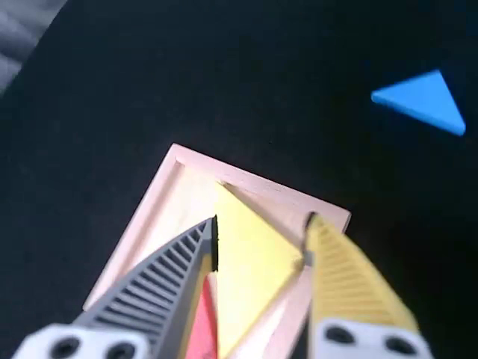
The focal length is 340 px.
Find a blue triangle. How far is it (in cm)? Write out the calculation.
Location: (418, 101)
Edges: (415, 119), (435, 70)
Size in pixels = sqrt((435 - 415)^2 + (119 - 70)^2) = 53 px
Real size ≈ 3.0 cm
Depth = focal length * real size / size in pixels = 340 * 3.0 / 53 = 19.2 cm
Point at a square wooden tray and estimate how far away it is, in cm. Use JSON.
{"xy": [153, 213], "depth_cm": 22.3}
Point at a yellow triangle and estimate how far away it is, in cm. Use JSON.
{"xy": [250, 255], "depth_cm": 19.0}
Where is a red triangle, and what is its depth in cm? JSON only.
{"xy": [200, 332], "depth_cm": 18.1}
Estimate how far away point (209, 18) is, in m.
0.27
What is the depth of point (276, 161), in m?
0.21
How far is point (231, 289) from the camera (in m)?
0.19
